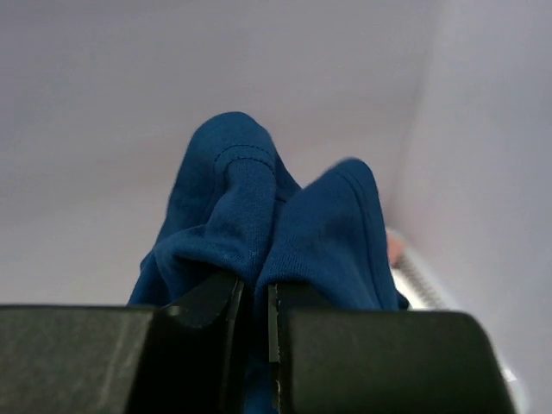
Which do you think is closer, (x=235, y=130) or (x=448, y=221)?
(x=235, y=130)

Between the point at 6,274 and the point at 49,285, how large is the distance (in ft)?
0.171

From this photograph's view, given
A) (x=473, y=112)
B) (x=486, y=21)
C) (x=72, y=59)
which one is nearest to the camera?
(x=72, y=59)

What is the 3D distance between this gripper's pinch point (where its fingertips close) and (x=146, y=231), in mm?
361

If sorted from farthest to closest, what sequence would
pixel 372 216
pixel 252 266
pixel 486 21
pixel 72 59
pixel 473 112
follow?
pixel 473 112
pixel 486 21
pixel 72 59
pixel 372 216
pixel 252 266

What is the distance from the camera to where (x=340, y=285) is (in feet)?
0.327

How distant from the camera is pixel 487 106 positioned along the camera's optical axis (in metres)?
0.377

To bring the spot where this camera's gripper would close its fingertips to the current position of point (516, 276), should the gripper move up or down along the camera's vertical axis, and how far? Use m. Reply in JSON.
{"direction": "down", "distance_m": 0.061}

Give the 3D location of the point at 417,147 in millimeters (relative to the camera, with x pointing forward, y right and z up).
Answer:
(511, 215, 99)

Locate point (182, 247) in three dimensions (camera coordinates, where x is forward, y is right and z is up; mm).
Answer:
(106, -30, -11)

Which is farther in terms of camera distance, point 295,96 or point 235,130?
point 295,96

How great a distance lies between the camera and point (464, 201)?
450 mm

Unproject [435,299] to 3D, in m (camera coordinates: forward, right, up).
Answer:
(0.513, 0.244, -0.134)

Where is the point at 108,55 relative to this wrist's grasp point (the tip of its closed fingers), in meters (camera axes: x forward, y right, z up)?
(0.165, -0.152, 0.164)

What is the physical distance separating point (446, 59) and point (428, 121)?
0.085 meters

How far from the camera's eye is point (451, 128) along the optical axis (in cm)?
43.6

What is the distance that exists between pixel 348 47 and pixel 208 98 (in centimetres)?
17.2

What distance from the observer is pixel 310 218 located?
0.117 m

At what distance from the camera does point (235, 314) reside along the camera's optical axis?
75 mm

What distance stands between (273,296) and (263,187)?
5.0 centimetres

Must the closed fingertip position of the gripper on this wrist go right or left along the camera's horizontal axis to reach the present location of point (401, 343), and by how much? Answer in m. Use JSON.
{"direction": "right", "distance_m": 0.018}

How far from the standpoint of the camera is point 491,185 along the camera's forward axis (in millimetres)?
403

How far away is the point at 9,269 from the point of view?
0.432 metres

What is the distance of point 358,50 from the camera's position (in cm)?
39.4

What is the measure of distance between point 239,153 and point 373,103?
0.363m

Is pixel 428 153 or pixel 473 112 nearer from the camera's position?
pixel 473 112

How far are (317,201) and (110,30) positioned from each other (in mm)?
288
